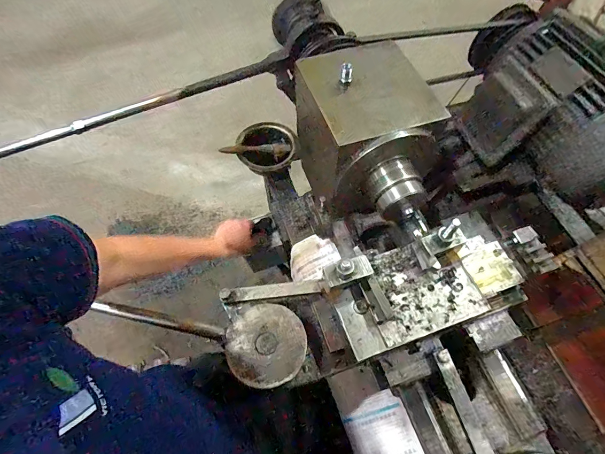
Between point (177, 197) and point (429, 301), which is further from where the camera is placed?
point (177, 197)

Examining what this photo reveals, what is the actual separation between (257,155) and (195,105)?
4.383 ft

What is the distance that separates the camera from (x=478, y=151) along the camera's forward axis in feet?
1.850

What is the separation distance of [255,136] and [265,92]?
121.9 cm

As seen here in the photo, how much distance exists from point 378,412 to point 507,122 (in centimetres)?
49.6

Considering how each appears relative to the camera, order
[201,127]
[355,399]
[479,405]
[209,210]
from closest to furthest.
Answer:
[479,405], [355,399], [209,210], [201,127]

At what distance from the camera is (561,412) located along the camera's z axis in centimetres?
51.1

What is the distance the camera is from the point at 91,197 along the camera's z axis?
155.9 cm

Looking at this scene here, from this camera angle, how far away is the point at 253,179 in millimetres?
1617

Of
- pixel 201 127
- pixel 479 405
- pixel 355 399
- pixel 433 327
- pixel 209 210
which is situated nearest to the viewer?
pixel 433 327

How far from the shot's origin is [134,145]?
1766 millimetres

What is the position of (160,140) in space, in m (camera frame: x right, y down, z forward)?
(-0.802, -0.487, 1.870)

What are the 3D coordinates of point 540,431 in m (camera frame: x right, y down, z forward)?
(0.292, 0.251, 0.396)

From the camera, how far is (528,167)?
1.764 feet

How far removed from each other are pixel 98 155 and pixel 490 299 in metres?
1.883

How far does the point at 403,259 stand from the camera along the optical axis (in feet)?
1.393

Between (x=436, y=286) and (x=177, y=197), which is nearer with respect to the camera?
(x=436, y=286)

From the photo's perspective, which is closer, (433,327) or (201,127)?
(433,327)

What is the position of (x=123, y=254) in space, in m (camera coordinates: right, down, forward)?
(-0.240, 0.037, 0.444)

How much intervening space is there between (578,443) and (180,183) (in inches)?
64.66

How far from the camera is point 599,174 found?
1.575 feet

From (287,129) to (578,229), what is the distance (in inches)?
22.28

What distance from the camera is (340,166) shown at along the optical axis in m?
0.425
